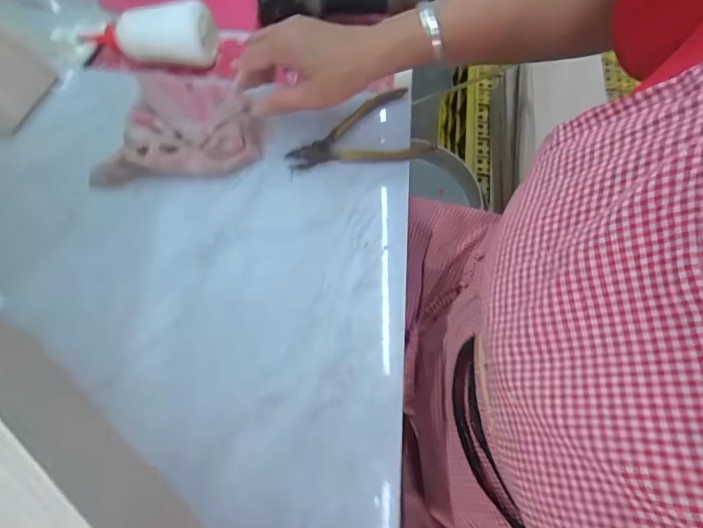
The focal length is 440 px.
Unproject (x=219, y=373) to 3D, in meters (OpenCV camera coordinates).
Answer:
(-0.112, 0.094, 0.372)

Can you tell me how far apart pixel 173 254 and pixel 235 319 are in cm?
8.8

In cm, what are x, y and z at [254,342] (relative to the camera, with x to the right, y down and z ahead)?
(-8.6, 6.9, 38.5)

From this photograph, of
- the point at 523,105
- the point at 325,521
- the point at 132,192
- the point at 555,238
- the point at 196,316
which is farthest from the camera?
the point at 523,105

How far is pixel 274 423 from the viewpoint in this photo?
35.7cm

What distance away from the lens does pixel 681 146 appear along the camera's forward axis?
0.17 metres

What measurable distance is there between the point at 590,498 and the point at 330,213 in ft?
1.04

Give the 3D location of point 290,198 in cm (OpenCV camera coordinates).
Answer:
(-6.1, -6.5, 43.6)

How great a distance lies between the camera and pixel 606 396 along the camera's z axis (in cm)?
17.5

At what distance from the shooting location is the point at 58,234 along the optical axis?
40.6 cm

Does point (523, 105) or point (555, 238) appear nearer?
point (555, 238)

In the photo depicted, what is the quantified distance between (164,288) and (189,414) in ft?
0.38

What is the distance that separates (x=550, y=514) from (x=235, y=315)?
28.7cm

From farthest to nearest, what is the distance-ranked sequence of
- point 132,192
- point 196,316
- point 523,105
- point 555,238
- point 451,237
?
1. point 523,105
2. point 451,237
3. point 132,192
4. point 196,316
5. point 555,238

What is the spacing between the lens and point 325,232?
426 millimetres

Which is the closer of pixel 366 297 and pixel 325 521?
pixel 325 521

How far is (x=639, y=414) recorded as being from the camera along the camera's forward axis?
0.543 ft

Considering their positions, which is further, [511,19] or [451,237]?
[451,237]

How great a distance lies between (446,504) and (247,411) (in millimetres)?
200

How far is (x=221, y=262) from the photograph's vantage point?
16.17 inches

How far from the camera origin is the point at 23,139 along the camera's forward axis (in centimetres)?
44.7

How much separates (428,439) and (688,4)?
38.4 centimetres

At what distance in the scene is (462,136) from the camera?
102.1cm
